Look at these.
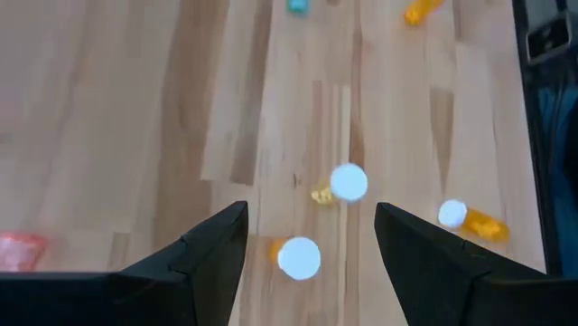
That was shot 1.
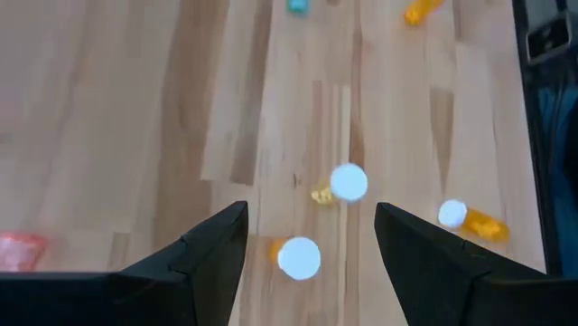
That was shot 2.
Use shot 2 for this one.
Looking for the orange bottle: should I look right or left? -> right
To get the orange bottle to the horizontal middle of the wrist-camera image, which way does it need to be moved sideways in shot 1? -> left
